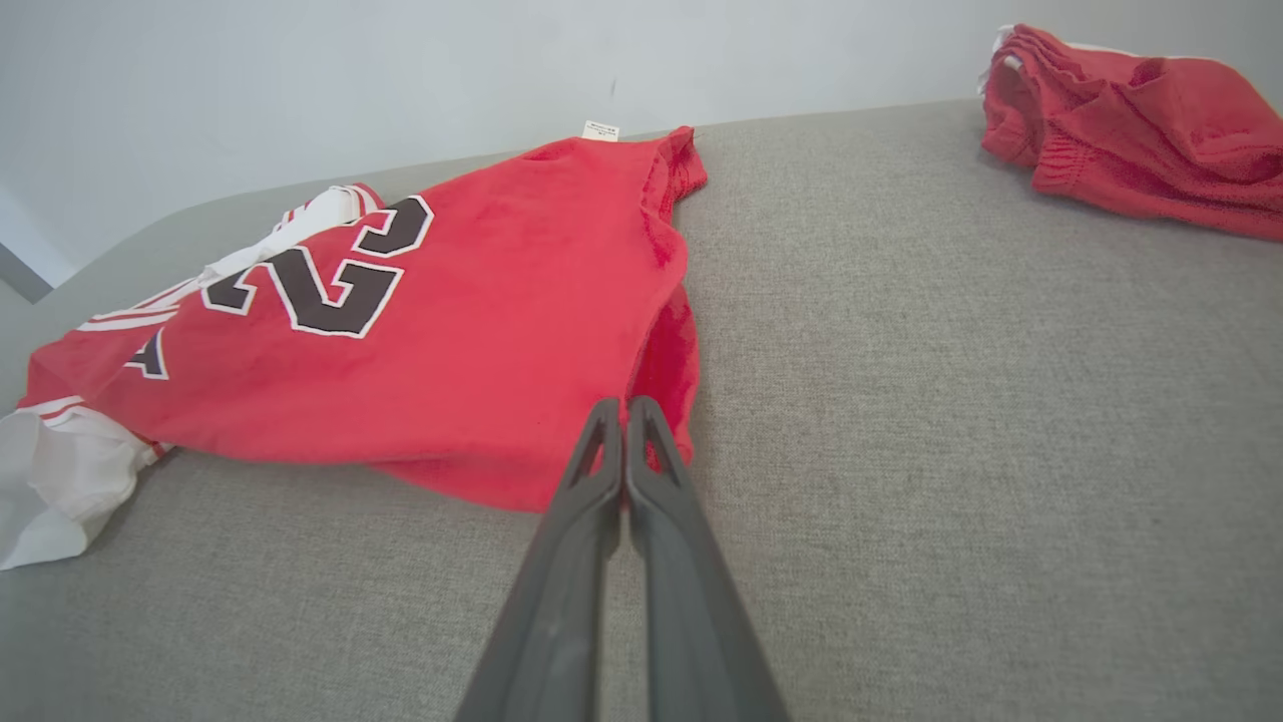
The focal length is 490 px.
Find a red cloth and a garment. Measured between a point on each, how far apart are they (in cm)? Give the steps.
Red cloth: at (1134, 121), depth ≈ 20.1 cm
Garment: at (451, 321), depth ≈ 21.7 cm
Gap in the image plane ≈ 31.2 cm
Depth gap = 21.7 − 20.1 = 1.6 cm
Distance = √(gap in the image plane² + depth gap²) = √(31.2² + 1.6²) = 31.2 cm
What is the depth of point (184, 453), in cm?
23.2
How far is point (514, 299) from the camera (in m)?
0.22
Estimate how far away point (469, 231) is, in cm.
24.8
